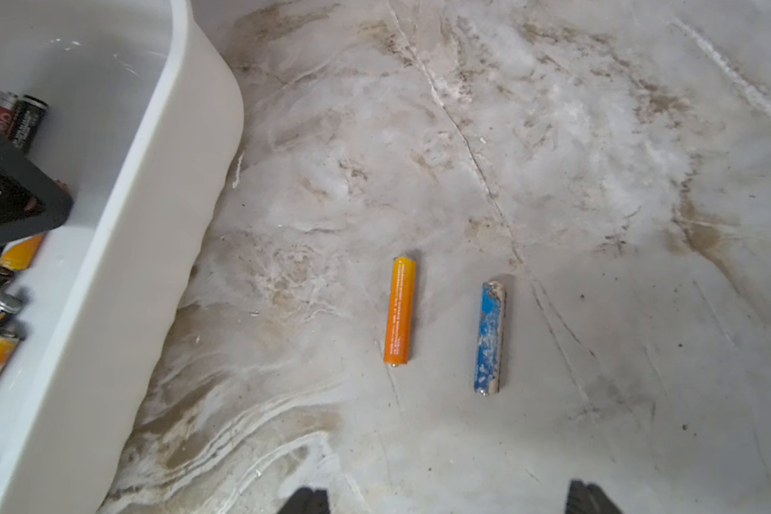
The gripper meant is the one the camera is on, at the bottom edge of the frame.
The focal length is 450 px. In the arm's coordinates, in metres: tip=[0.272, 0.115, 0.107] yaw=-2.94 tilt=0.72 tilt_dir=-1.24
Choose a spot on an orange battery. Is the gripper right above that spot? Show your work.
Orange battery: pixel (401, 312)
Spot straight below the gripper: (475, 444)
Error right in the picture ~ -0.032 m
Error up in the picture ~ 0.049 m
Picture right, in the arm's axes = (cos(yaw), sin(yaw)) = (cos(-2.94), sin(-2.94)) = (-0.980, -0.200)
Picture up, in the arm's axes = (-sin(yaw), cos(yaw)) = (0.200, -0.980)
Move = error right * picture right + error up * picture up = -0.032 * (-0.980, -0.200) + 0.049 * (0.200, -0.980) = (0.041, -0.042) m
New position = tip + move = (0.272, 0.115) + (0.041, -0.042) = (0.313, 0.073) m
Length of the move = sqrt(0.041**2 + (-0.042)**2) = 0.059 m
Lined up (within 0.02 m)? 0.059 >= 0.02, so no
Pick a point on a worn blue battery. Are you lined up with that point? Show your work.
Worn blue battery: pixel (489, 336)
Spot straight below the gripper: (475, 444)
Error right in the picture ~ 0.006 m
Error up in the picture ~ 0.040 m
Picture right, in the arm's axes = (cos(yaw), sin(yaw)) = (cos(-2.94), sin(-2.94)) = (-0.980, -0.200)
Picture up, in the arm's axes = (-sin(yaw), cos(yaw)) = (0.200, -0.980)
Move = error right * picture right + error up * picture up = 0.006 * (-0.980, -0.200) + 0.040 * (0.200, -0.980) = (0.002, -0.040) m
New position = tip + move = (0.272, 0.115) + (0.002, -0.040) = (0.274, 0.075) m
Length of the move = sqrt(0.002**2 + (-0.040)**2) = 0.040 m
Lined up (within 0.02 m)? 0.040 >= 0.02, so no
